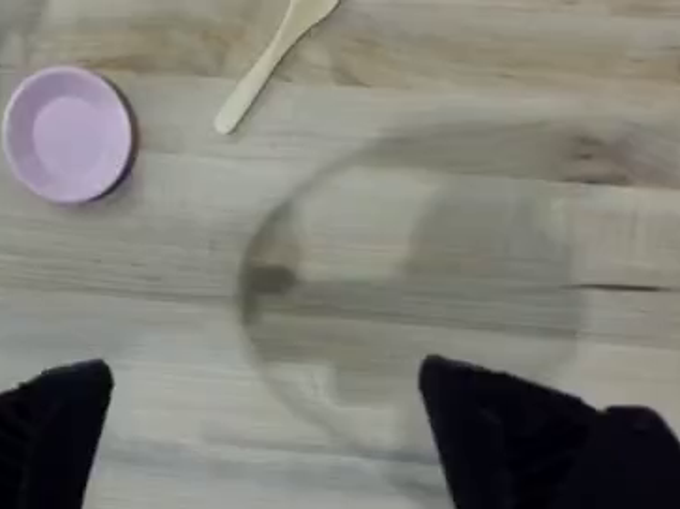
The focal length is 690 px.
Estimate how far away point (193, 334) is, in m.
0.433
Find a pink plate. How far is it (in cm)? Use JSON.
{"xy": [66, 130], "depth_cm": 41.3}
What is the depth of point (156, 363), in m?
0.438
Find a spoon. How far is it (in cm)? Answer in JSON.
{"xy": [240, 100], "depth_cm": 40.0}
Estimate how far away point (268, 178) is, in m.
0.411
